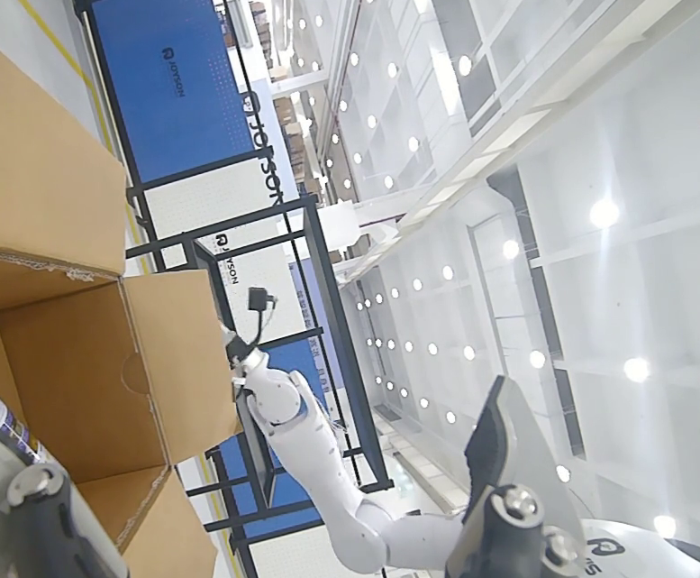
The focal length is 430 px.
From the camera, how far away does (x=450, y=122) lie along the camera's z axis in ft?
19.302

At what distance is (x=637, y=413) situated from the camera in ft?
15.461

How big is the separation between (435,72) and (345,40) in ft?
4.804

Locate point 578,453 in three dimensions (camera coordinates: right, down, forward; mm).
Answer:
(2837, 2015, 5450)

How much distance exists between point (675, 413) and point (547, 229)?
7.687 feet

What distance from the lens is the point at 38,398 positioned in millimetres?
428

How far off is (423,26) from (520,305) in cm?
347.6

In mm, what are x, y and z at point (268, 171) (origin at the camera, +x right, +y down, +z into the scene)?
(-606, -857, 3291)

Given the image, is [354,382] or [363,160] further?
[363,160]

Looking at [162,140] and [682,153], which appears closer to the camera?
[162,140]

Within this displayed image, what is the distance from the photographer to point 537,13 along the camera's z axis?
15.926ft

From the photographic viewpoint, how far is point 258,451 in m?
1.203

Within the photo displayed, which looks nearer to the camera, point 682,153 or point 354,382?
point 354,382

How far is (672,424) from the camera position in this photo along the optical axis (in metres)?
4.461

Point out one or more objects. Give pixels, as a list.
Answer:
- can [1, 417]

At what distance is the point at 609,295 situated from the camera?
16.071 feet

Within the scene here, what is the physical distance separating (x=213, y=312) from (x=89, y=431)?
21.0cm

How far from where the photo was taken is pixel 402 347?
23.409 ft
